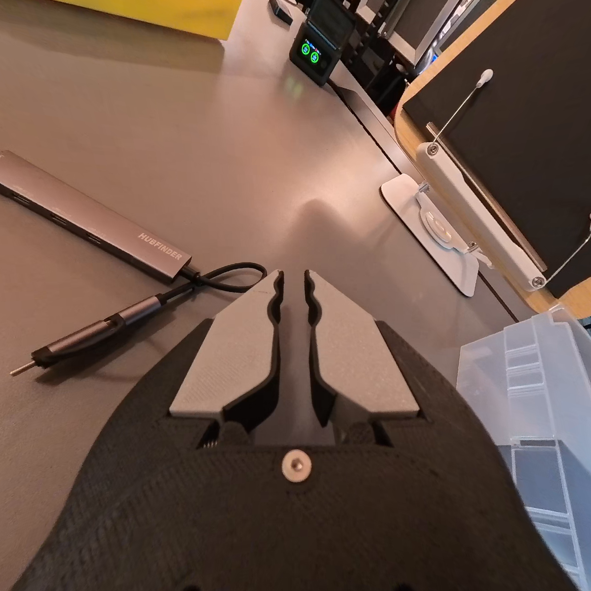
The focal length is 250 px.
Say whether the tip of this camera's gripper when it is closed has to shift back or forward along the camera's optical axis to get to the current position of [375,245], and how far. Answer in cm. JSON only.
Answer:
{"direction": "forward", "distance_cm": 15.4}

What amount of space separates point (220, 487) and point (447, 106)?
38.8cm

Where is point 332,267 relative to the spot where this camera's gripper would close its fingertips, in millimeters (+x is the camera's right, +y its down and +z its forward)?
(37, -13, 92)

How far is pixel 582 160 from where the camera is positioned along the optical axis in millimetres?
263

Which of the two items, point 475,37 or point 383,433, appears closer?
point 383,433

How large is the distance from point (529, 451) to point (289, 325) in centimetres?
18.5

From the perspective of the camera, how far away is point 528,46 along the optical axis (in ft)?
0.839

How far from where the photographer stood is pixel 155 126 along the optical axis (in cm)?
20.2

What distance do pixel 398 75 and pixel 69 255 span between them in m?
2.419

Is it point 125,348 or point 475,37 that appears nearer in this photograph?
point 125,348

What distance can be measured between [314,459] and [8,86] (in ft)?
0.864

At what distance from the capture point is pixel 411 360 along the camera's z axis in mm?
79

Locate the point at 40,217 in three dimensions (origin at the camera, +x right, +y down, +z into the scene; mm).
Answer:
(-136, -42, 132)

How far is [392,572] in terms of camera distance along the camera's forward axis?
38 mm

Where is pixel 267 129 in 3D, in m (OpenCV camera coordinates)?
(-0.033, -0.194, 0.290)

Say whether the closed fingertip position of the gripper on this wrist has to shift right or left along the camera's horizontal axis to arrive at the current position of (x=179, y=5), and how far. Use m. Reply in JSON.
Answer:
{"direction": "left", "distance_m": 0.118}

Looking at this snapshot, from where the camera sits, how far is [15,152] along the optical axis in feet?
0.456

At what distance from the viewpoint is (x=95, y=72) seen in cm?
19.3

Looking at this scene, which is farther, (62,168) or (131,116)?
(131,116)

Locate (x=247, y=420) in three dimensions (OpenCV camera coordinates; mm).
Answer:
(-13, 35, 69)

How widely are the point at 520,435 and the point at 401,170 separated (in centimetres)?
46.4

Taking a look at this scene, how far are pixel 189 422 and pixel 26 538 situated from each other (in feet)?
0.300

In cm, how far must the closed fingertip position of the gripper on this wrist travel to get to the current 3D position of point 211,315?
6.0

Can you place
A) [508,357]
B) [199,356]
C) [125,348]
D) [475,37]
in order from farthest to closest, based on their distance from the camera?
[475,37] > [508,357] > [125,348] > [199,356]

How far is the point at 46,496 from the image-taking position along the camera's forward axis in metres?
0.094

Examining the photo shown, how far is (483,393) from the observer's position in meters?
0.232

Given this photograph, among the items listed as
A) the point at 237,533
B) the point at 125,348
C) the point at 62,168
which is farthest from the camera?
the point at 62,168
